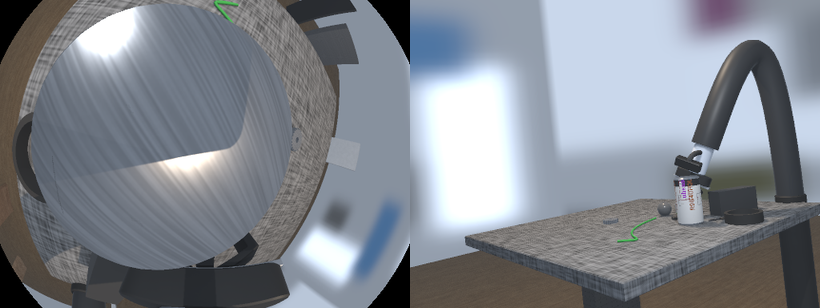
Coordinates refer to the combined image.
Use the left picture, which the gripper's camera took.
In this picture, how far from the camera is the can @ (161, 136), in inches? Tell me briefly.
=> 0.8 inches, roughly.
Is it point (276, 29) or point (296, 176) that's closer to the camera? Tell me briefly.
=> Should be point (276, 29).
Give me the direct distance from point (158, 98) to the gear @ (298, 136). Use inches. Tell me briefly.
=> Looks like 11.1 inches.
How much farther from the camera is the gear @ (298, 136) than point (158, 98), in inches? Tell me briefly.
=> Roughly 8.3 inches.
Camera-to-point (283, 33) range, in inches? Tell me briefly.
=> Around 6.9 inches.
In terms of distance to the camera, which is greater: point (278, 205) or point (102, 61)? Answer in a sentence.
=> Point (278, 205) is deeper.
